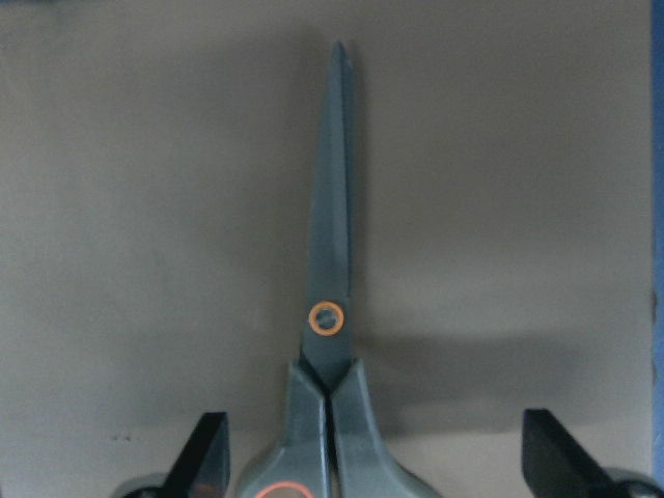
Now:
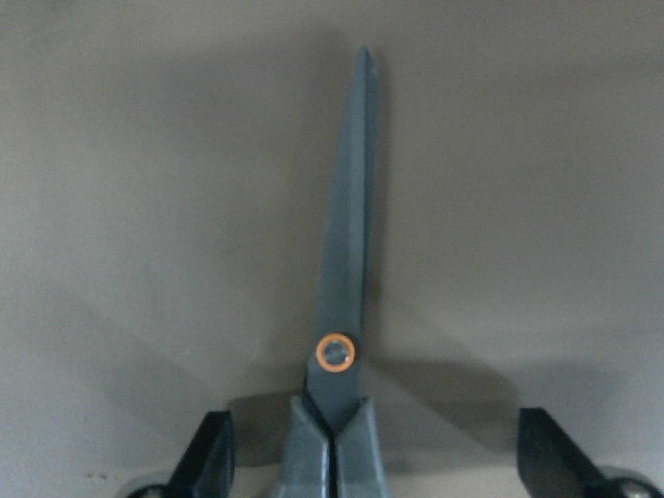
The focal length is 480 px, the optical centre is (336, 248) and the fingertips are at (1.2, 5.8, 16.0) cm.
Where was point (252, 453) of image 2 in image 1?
[254, 412]
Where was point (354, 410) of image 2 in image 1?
[346, 369]
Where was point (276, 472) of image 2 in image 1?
[277, 431]
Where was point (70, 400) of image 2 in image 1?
[94, 372]
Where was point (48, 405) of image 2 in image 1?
[75, 376]
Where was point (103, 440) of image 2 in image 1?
[125, 406]
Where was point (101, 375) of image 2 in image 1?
[119, 348]
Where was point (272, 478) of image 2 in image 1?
[273, 436]
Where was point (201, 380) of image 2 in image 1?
[208, 347]
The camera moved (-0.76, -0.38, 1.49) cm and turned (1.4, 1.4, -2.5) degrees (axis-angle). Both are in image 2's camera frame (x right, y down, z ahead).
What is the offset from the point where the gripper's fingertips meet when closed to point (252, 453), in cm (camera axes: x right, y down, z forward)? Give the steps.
Same point in image 1: (254, 412)
Lens distortion: small
Without the rotation = (254, 412) rotated by (-1.4, -1.4, 2.5) degrees = (234, 422)
Disparity in y = 422 - 453 = -31 px
Pixels from centre = 422 - 248 = 174 px
Depth = (focal length * move down - pixels from centre * move ahead) / disparity = (480 * (-0.38) - 174 * 1.49) / (-31) = (-182.4 - 259.26) / (-31) = -441.66 / (-31) = 14.2 cm
Right of the camera = (x - centre x) * depth / focal length = (252 - 336) * 14.2 / 480 = -2.5 cm
Down from the camera = (y - centre y) * depth / focal length = (453 - 248) * 14.2 / 480 = 6.1 cm
Offset = (right, down, depth) - fingertips = (-2.5, 6.1, 14.2) - (1.2, 5.8, 16.0) = (-3.7, 0.3, -1.8) cm
Between the fingers? maybe
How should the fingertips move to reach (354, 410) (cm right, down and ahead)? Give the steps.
Same point in image 1: (346, 369)
Lens distortion: small
Without the rotation = (346, 369) rotated by (-1.4, -1.4, 2.5) degrees = (329, 382)
Disparity in y = 382 - 410 = -28 px
Pixels from centre = 382 - 248 = 134 px
Depth = (focal length * move down - pixels from centre * move ahead) / disparity = (480 * (-0.38) - 134 * 1.49) / (-28) = (-182.4 - 199.66) / (-28) = -382.06 / (-28) = 13.6 cm
Right of the camera = (x - centre x) * depth / focal length = (354 - 336) * 13.6 / 480 = 0.5 cm
Down from the camera = (y - centre y) * depth / focal length = (410 - 248) * 13.6 / 480 = 4.6 cm
Offset = (right, down, depth) - fingertips = (0.5, 4.6, 13.6) - (1.2, 5.8, 16.0) = (-0.7, -1.2, -2.4) cm
Between the fingers? maybe
